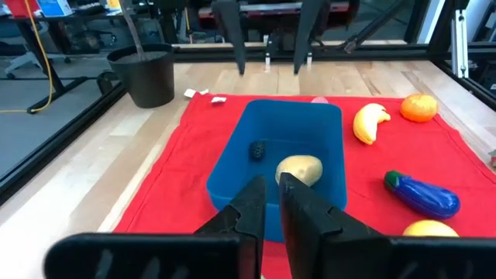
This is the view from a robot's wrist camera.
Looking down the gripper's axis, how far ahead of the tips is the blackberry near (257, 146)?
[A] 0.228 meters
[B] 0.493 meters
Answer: A
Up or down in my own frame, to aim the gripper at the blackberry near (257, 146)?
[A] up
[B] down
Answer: B
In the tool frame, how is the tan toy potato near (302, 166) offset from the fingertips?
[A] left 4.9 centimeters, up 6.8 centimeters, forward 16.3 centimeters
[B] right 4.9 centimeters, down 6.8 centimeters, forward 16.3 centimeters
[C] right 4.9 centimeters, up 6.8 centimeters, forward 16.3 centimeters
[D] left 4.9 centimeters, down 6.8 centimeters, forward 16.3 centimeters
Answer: B
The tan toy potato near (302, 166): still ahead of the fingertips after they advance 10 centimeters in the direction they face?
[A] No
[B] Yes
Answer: B
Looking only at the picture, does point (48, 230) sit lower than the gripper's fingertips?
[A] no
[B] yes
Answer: B
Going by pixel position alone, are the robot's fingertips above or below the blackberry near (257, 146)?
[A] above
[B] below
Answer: B
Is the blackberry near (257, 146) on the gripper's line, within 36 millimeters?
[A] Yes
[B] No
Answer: B
